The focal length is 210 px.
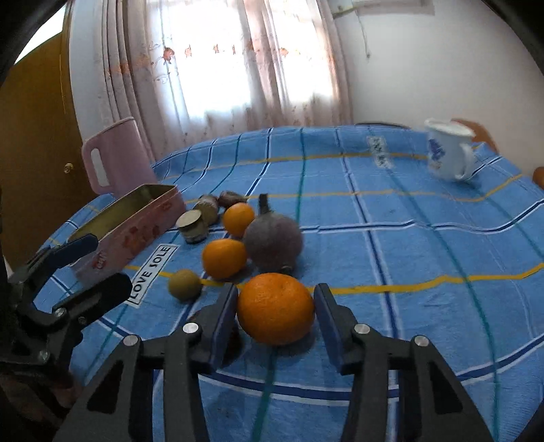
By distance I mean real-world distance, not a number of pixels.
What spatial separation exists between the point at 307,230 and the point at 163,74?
50.00 inches

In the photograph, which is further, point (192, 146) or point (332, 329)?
point (192, 146)

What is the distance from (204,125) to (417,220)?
1295mm

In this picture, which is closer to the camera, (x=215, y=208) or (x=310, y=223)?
(x=310, y=223)

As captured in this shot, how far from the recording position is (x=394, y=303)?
0.124m

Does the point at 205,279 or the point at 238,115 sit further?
the point at 238,115

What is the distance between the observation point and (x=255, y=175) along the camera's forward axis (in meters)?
0.376

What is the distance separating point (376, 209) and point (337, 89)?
7.428ft

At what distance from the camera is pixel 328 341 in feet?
0.267

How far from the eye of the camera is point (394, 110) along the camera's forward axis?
176.3 centimetres

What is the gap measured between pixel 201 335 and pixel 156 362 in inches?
0.92

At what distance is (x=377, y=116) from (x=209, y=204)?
251.8cm

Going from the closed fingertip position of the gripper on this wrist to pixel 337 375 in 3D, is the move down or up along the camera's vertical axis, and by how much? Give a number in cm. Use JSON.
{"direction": "down", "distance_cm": 4.5}

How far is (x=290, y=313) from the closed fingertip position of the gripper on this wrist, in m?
0.028

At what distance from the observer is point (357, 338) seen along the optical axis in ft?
0.227

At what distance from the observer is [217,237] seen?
235mm

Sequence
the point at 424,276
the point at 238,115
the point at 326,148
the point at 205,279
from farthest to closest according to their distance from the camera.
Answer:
the point at 238,115 → the point at 326,148 → the point at 205,279 → the point at 424,276

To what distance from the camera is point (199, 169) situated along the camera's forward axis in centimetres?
47.2

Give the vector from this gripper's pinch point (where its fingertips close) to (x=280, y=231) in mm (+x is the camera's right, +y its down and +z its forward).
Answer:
(3, -38, 26)

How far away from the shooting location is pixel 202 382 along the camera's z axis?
0.103 metres

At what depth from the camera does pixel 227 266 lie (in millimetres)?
167

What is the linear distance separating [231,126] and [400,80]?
193.8 centimetres

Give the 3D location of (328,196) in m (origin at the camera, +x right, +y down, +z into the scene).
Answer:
(0.072, -0.049, 0.266)

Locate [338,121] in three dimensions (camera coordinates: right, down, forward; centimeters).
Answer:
(69.4, -122.4, 195.8)

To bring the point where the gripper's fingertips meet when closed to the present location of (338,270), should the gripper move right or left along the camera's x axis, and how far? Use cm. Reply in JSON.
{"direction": "right", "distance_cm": 5.1}

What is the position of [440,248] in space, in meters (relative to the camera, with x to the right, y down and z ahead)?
(0.156, 0.014, 0.149)

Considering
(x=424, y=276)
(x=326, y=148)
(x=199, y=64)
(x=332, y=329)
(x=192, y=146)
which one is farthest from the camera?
(x=199, y=64)
